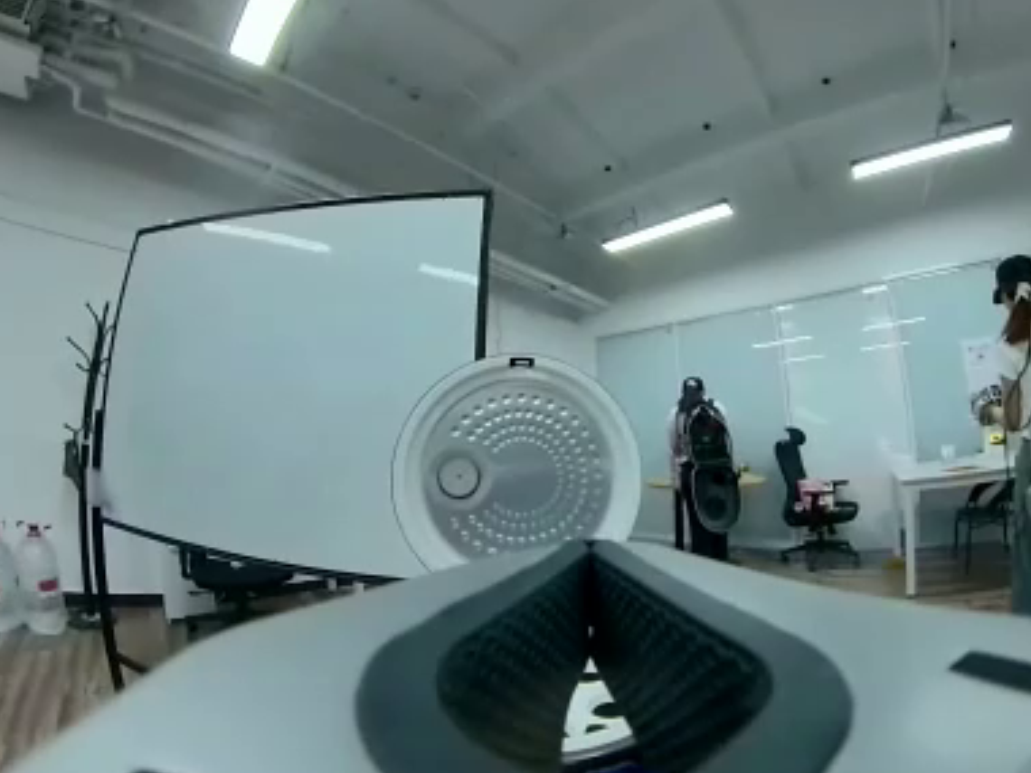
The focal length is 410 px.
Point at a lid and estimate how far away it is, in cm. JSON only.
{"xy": [516, 473], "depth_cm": 42.5}
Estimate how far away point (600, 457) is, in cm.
45.5
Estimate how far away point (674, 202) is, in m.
4.137
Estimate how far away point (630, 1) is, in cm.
219.8
